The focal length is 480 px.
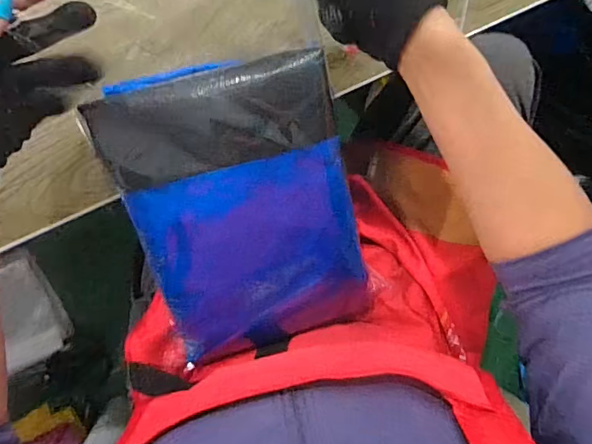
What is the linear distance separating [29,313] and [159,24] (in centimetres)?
64.3

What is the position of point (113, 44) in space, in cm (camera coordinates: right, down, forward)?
(-15.7, -15.3, 41.4)

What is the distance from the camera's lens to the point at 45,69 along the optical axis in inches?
12.66

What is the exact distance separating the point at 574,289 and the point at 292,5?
323mm

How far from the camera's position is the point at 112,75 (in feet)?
1.387

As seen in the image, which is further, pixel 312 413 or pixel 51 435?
pixel 51 435

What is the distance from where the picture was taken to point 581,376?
0.918ft

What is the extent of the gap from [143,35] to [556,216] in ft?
1.189

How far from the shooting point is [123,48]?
419 mm

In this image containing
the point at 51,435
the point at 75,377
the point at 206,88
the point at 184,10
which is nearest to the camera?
the point at 206,88

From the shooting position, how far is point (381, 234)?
50.2 centimetres

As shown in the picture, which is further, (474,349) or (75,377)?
(75,377)

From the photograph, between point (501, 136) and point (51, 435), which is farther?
point (51, 435)

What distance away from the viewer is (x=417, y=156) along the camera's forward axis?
47.6 cm

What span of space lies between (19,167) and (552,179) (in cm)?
42.9

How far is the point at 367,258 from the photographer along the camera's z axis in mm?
512

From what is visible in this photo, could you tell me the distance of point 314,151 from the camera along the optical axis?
14.47 inches

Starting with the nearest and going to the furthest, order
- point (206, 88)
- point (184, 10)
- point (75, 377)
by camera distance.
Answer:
1. point (206, 88)
2. point (184, 10)
3. point (75, 377)

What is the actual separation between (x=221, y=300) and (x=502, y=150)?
25.9cm

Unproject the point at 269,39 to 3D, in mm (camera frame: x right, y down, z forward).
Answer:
(-25, -167, 440)

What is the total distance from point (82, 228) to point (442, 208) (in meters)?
0.678

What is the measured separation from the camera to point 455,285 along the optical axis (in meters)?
0.497

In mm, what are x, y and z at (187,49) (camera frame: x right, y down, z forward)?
(-98, -156, 436)
